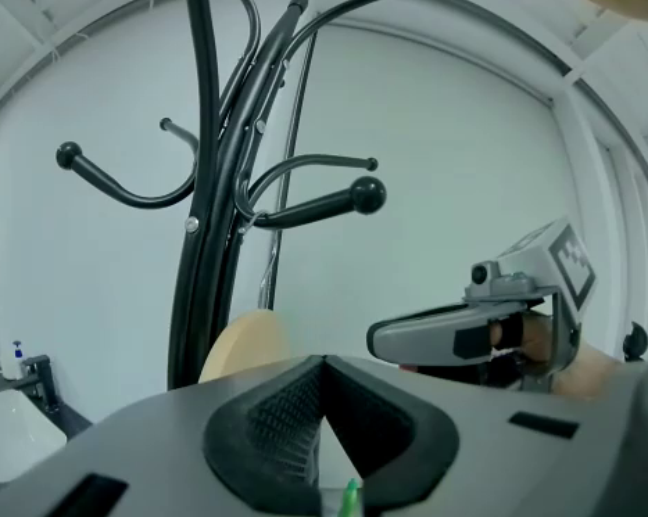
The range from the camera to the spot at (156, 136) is 449 mm.
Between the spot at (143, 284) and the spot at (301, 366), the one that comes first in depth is the spot at (301, 366).
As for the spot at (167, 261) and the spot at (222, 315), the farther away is the spot at (167, 261).
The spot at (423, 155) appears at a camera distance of 648 mm.
